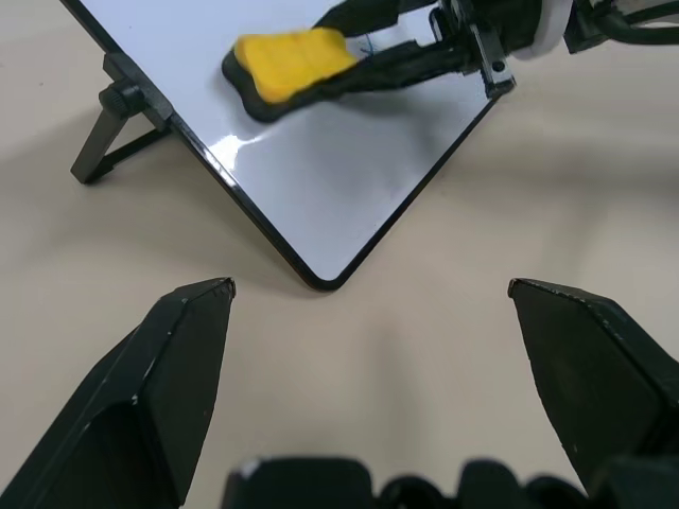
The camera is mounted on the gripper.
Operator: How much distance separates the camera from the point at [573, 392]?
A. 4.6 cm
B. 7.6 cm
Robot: B
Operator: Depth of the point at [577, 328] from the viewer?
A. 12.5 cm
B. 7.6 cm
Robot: B
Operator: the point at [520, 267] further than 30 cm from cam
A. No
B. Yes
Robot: A
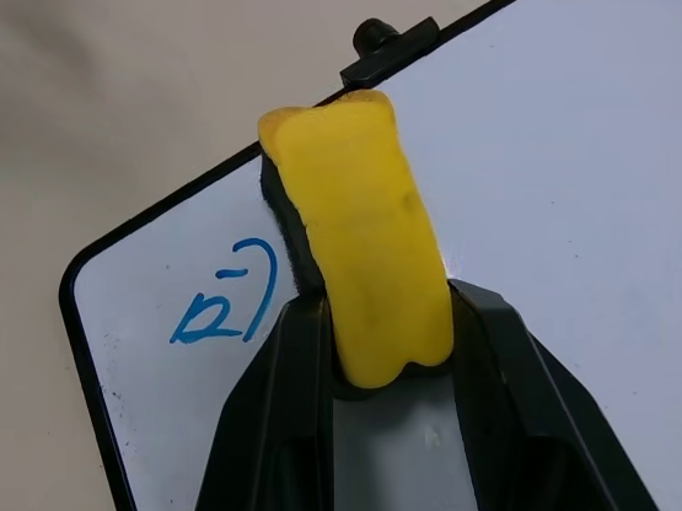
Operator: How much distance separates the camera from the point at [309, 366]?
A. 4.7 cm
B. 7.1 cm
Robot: B
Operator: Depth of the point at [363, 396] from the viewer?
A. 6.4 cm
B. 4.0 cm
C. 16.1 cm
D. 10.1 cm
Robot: D
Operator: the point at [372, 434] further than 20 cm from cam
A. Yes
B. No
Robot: B
